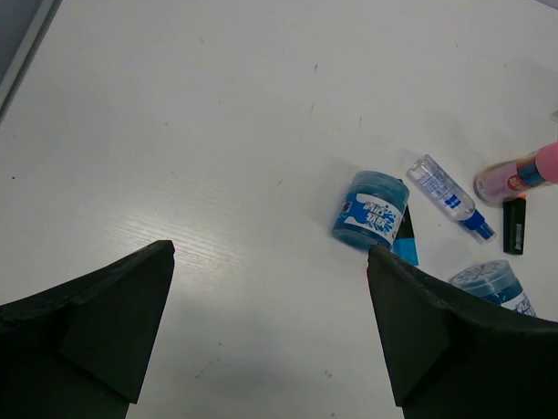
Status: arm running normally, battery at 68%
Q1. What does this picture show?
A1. A black two-fingered gripper is over a scuffed white surface, with a few small bottles and containers grouped on the right.

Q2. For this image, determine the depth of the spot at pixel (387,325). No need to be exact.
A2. 5 inches

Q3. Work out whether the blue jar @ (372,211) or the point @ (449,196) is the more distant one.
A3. the point @ (449,196)

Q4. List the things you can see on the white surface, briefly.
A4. Two blue labelled containers, a clear bottle with a blue cap, a pink-topped bottle, and small dark items

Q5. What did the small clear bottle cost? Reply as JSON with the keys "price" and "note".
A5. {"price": null, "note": "The photo doesn't show what the bottle cost."}

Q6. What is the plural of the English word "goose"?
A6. Geese

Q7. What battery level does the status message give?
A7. 68%

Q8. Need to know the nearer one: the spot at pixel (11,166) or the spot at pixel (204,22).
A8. the spot at pixel (11,166)

